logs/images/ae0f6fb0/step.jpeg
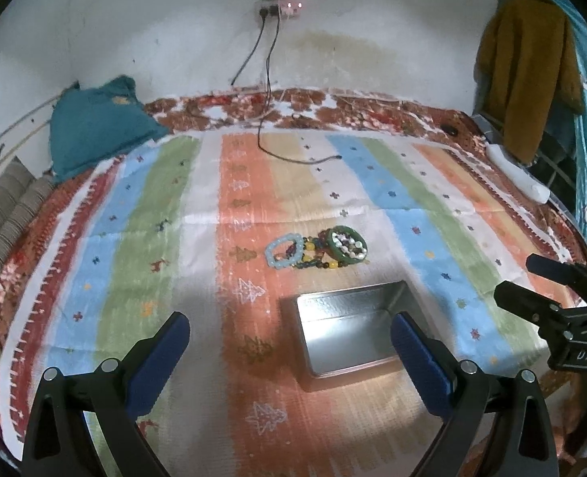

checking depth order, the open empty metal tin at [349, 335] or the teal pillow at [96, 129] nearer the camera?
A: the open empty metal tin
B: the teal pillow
A: the open empty metal tin
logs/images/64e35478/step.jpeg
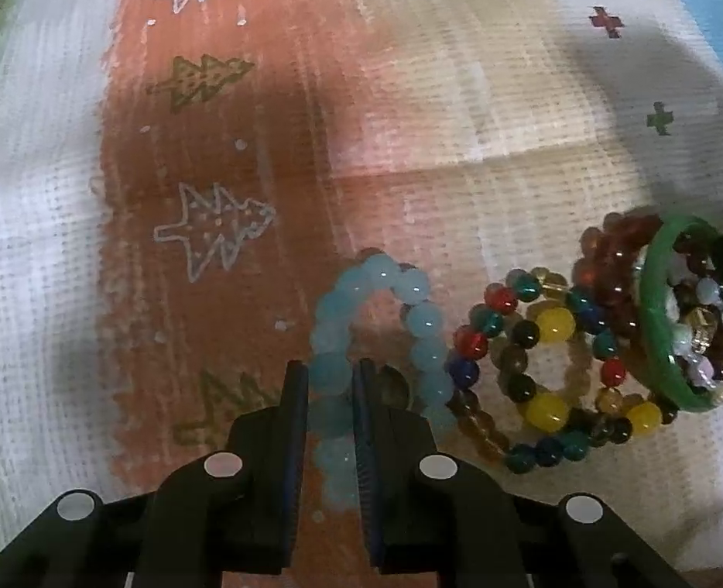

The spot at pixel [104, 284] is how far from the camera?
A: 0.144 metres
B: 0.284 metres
A: 0.144 metres
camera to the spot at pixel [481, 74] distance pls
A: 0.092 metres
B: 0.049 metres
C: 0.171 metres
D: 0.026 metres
C: 0.171 metres
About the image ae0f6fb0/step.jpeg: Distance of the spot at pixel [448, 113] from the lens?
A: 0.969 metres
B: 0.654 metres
A: 0.969 metres
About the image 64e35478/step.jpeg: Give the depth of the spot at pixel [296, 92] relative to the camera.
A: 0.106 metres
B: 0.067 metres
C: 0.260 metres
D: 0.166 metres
D: 0.166 metres
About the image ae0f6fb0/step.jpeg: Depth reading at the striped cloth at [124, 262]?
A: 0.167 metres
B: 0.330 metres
B: 0.330 metres
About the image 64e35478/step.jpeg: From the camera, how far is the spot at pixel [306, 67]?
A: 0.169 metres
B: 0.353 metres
A: 0.169 metres
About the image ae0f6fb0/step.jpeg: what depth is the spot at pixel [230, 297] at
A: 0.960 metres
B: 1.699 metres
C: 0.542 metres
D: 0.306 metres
D: 0.306 metres
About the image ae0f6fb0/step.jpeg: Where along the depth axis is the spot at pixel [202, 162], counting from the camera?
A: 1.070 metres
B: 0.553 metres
B: 0.553 metres
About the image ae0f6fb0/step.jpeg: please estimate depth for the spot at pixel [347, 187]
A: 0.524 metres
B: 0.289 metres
A: 0.524 metres
